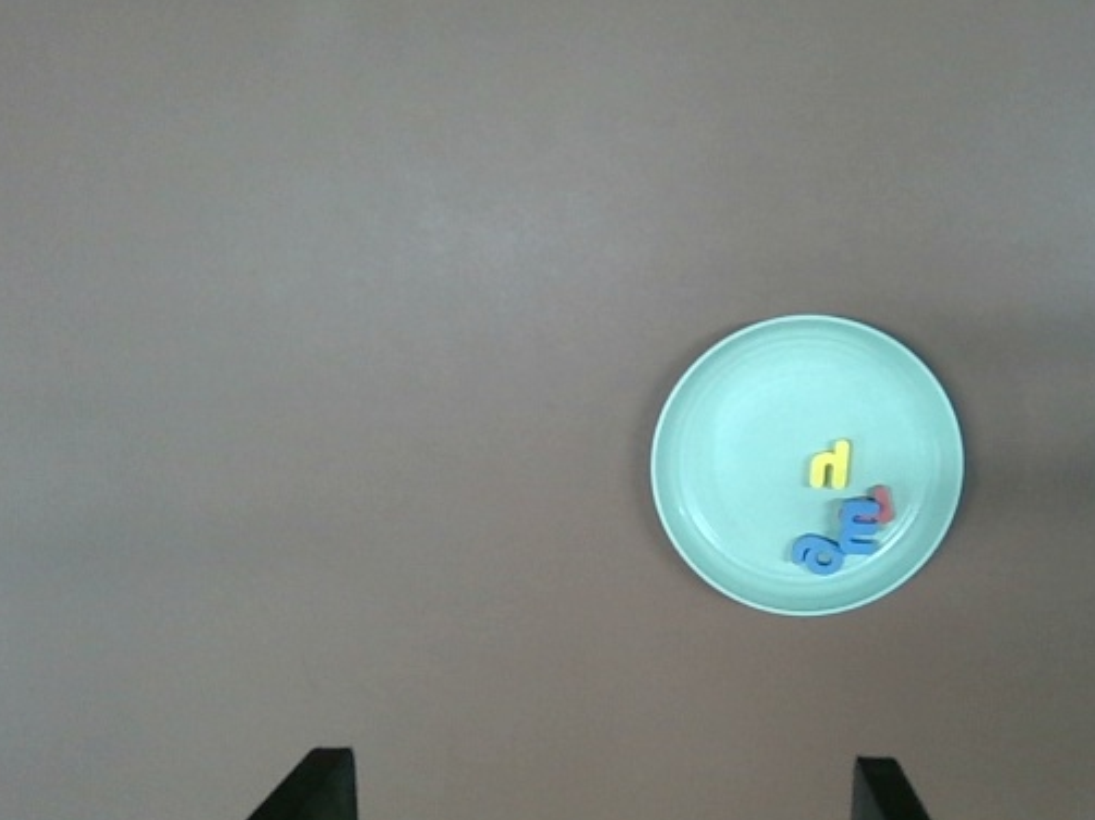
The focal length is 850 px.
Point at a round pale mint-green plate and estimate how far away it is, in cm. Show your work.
Pixel: (786, 388)
Opposite edges: (651, 465), (963, 465)
Apparent size = 963 - 651 = 312 px
Physical size: about 20.0 cm
Distance = focal length * physical size / apparent size = 850 * 20.0 / 312 = 54.5 cm
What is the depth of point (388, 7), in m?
0.534
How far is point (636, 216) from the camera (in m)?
0.548
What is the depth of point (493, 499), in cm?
60.0
